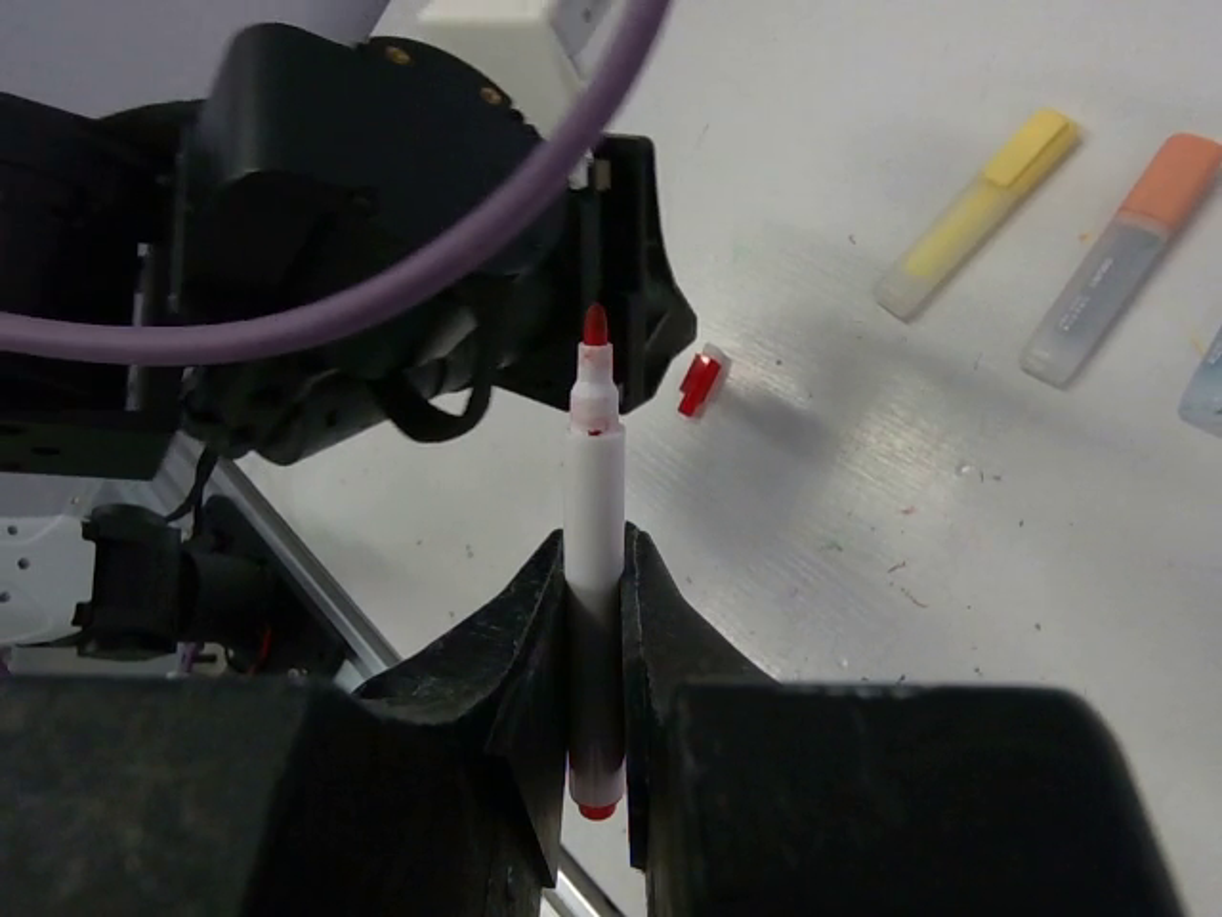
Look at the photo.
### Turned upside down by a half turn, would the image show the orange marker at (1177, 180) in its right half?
no

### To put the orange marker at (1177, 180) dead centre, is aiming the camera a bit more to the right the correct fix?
yes

